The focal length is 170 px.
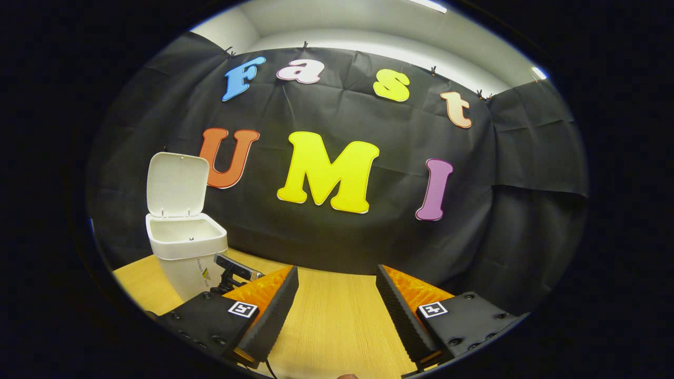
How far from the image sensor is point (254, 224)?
64.1cm

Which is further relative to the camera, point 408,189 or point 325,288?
point 408,189

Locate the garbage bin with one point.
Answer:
[184, 247]

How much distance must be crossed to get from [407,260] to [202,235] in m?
0.866

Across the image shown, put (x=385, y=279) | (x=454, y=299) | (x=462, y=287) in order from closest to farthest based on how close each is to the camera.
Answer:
(x=454, y=299) < (x=385, y=279) < (x=462, y=287)

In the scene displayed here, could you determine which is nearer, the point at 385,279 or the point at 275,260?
the point at 385,279

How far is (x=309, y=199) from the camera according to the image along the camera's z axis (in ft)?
2.150

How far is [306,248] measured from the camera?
67.9 cm

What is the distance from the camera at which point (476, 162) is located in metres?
0.697

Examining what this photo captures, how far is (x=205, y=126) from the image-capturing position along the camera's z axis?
0.595 m

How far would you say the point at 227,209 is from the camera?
0.623m

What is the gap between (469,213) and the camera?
2.330 feet

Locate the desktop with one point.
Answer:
(337, 326)

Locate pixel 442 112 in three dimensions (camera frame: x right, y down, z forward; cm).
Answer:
(54.9, -49.3, 68.4)

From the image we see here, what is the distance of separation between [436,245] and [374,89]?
0.929 meters

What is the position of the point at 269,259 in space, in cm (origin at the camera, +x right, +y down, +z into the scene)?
(-32.9, 34.4, 68.0)

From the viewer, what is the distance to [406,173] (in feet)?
2.221

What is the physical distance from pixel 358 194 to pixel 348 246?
0.842ft

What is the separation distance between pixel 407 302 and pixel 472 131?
3.507ft
